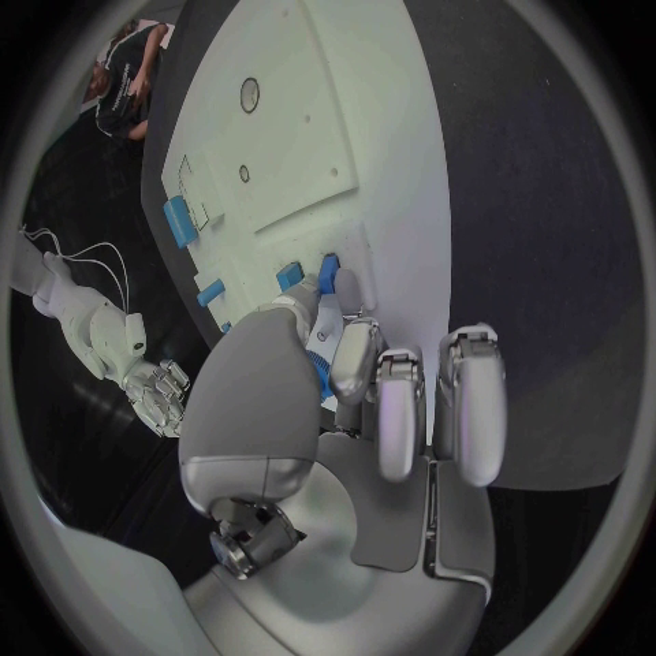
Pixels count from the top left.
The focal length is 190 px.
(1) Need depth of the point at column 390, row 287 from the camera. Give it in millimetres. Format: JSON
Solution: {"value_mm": 125}
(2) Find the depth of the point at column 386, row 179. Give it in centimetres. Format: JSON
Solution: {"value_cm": 9.0}
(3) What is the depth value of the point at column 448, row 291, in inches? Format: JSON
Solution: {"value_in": 4.1}
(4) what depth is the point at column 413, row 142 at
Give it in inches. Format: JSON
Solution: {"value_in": 2.8}
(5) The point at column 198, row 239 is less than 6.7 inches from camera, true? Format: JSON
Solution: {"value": false}
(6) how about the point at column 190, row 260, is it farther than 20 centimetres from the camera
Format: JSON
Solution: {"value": true}
